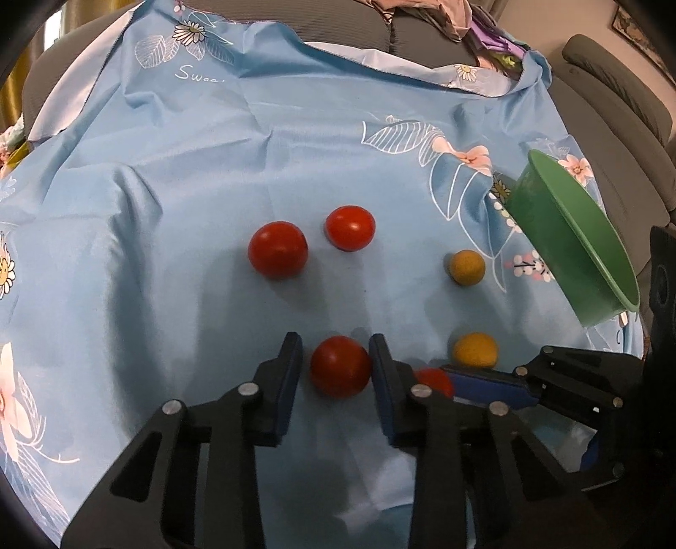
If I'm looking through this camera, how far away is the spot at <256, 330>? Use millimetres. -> 125 millimetres.
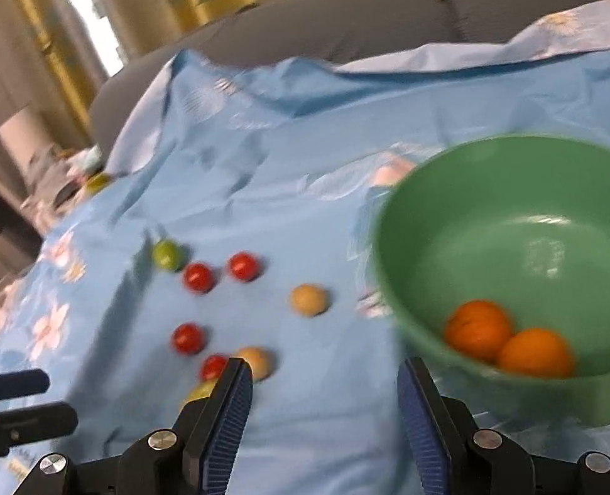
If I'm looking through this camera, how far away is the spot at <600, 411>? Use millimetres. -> 109 millimetres.
